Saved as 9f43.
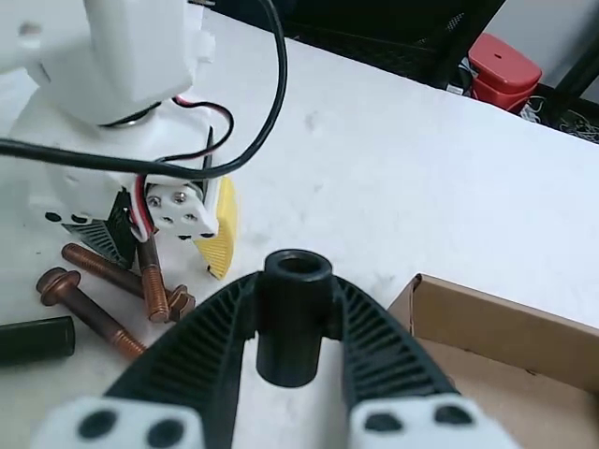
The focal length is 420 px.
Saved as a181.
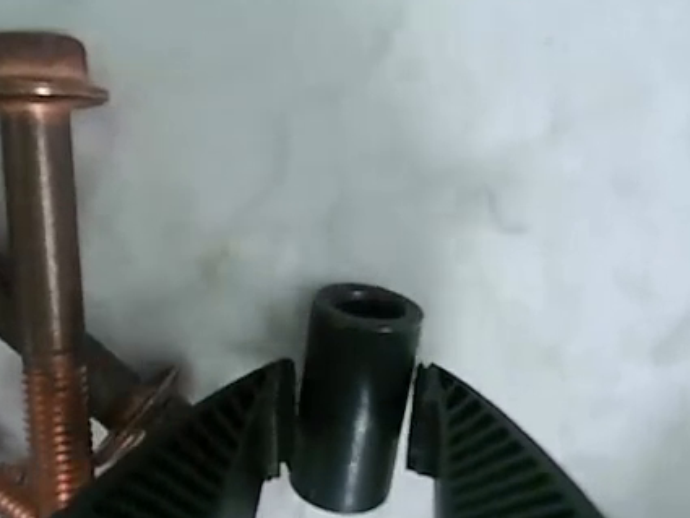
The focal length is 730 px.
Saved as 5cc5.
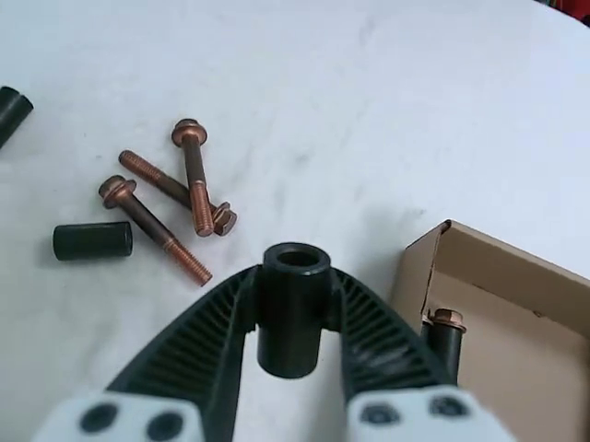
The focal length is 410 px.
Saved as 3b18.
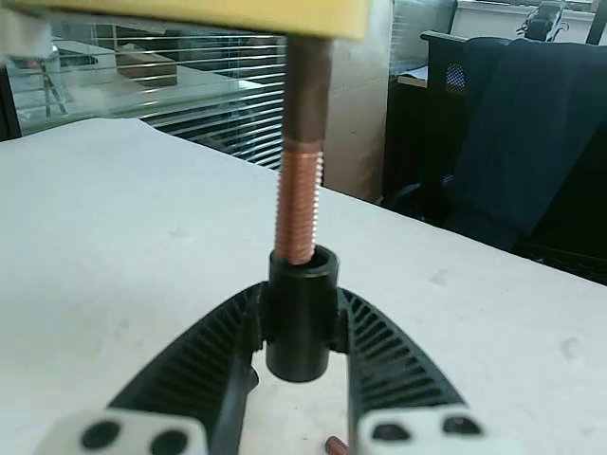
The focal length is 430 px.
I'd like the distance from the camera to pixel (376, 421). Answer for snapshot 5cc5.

about 2.9 in

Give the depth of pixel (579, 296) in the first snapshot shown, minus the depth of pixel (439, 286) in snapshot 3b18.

-2.6 in

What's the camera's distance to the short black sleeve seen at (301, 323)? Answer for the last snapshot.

about 4.7 in

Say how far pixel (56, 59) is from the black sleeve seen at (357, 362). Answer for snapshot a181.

about 2.6 in

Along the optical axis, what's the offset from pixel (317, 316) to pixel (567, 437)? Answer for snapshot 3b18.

about 5.7 in

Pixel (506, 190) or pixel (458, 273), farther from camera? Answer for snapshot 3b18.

pixel (506, 190)

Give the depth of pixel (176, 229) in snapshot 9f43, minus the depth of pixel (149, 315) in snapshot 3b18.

-5.1 in

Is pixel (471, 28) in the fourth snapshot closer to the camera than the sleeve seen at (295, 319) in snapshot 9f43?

no

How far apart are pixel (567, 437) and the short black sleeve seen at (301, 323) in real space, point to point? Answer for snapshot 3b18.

about 9.5 in

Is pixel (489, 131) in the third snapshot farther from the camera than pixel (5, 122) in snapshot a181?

yes

